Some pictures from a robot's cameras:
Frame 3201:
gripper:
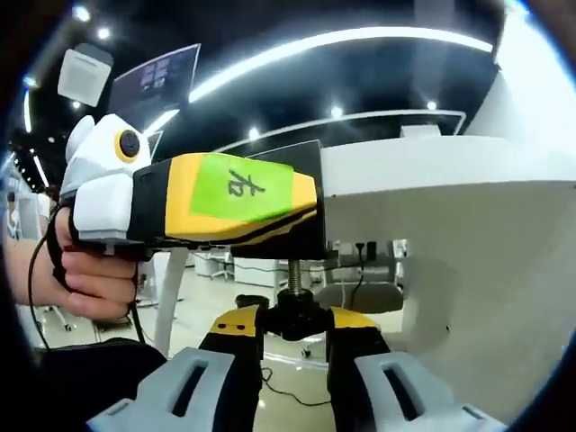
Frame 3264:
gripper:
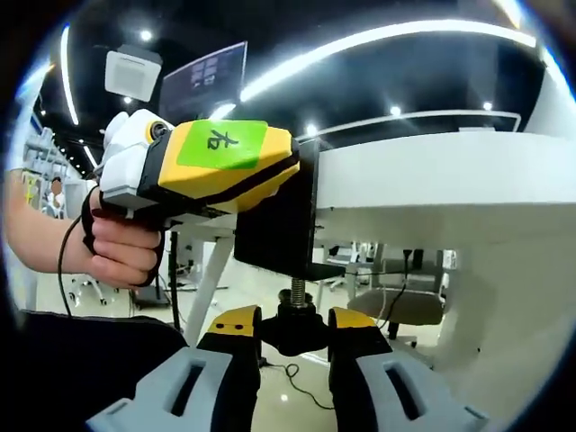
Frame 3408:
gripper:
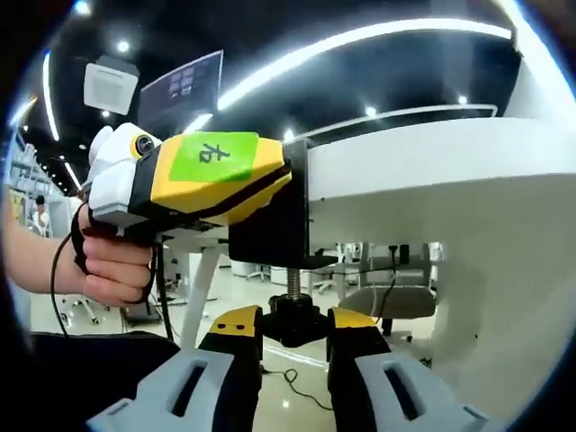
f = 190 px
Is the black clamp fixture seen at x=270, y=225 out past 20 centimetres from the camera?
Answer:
No
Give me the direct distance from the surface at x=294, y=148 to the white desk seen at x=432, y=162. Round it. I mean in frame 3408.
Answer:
~6 centimetres
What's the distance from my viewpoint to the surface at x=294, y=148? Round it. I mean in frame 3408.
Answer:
~8 centimetres
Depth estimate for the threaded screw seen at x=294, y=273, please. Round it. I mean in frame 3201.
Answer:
~10 centimetres
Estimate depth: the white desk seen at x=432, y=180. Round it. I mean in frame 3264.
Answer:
~5 centimetres
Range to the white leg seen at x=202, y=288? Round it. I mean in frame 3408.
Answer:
~51 centimetres
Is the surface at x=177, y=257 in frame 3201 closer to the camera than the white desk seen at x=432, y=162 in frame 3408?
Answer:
No
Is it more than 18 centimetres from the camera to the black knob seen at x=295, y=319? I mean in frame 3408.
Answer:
No
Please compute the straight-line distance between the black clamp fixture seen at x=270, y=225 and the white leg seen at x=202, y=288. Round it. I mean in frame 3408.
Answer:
~56 centimetres
